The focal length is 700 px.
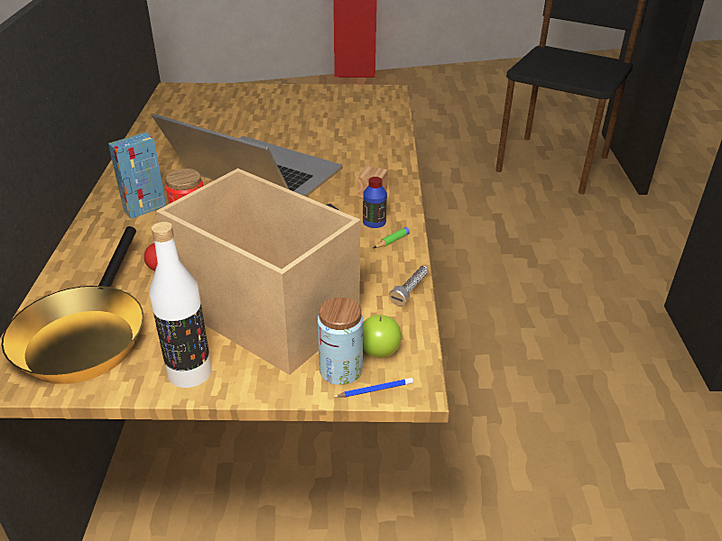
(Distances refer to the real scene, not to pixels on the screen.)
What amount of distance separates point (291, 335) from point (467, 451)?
0.92 meters

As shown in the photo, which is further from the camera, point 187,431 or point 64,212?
point 187,431

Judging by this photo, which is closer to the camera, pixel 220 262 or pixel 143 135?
pixel 220 262

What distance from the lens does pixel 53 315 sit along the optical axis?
1318 millimetres

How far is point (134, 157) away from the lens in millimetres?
1544

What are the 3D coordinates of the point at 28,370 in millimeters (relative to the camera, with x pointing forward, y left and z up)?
(1200, 572, -171)

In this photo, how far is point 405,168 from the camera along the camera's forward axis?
1.82 metres

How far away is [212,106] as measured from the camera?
83.61 inches

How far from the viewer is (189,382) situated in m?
1.18

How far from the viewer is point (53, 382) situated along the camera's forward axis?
1191 mm

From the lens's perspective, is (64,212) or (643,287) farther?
(643,287)

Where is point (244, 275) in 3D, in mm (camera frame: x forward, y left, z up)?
(1152, 193, -8)

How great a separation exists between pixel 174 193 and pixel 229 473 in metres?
0.78

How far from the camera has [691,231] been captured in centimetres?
220.6

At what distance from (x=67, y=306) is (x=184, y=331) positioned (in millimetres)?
351

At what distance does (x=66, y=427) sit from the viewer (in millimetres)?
1579

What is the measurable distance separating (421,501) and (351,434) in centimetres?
28.3
